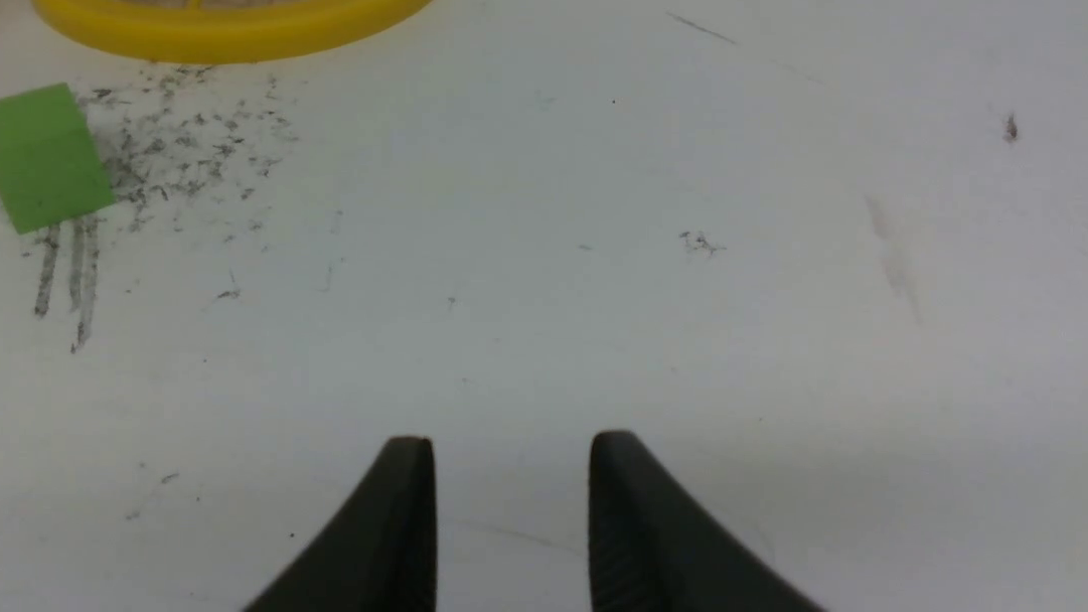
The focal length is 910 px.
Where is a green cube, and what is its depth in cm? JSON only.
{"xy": [48, 175], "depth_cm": 32.3}
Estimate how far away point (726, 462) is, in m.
0.261
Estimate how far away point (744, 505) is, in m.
0.251
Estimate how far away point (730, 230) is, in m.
0.335
